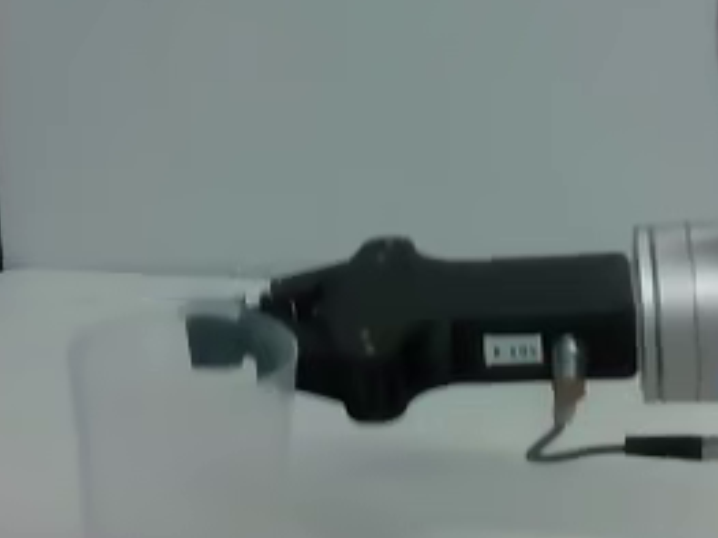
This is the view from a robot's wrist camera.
Measured in 3D, the distance from point (279,143) to point (34,266) is 16 centimetres.
Seen from the camera, point (34,266) lies at a depth of 90 centimetres.
The distance between the lens and point (642,345) is 51 centimetres.
The camera sees point (279,143) at a depth of 86 centimetres.
Along the camera's viewing axis, point (460,159) is 84 centimetres out.
From the viewpoint of this photo, point (435,462) is 67 centimetres away.
Between point (195,96) and point (593,326), the more distant from the lens is point (195,96).
distance from point (593,326) to point (435,462) is roughly 17 centimetres
